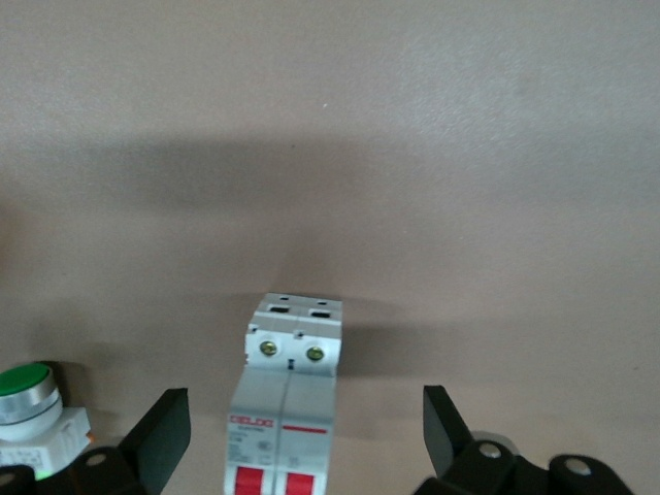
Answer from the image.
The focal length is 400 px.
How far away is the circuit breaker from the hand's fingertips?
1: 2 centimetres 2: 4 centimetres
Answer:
1
